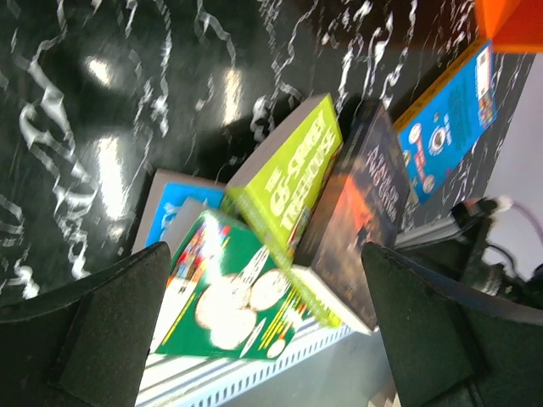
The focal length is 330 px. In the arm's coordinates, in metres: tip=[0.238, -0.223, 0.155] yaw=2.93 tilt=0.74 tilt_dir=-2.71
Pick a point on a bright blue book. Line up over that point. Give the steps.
Bright blue book: at (172, 188)
Where the gripper would land: (157, 163)
Error right in the image ≈ 0.001 m
Error up in the image ≈ -0.013 m
Image right, in the arm's axes = (cos(yaw), sin(yaw)) = (cos(2.93), sin(2.93)) = (-0.978, 0.210)
Image up, in the arm's axes = (-sin(yaw), cos(yaw)) = (-0.210, -0.978)
Move = error right · image right + error up · image up = 0.001 · (-0.978, 0.210) + (-0.013) · (-0.210, -0.978) = (0.002, 0.013) m
New position = tip + move = (0.238, -0.223) + (0.002, 0.013) = (0.240, -0.210) m
Length of the move = √(0.002² + 0.013²) = 0.013 m
Lined up before moving (within 0.02 m)? 0.013 < 0.02, so yes
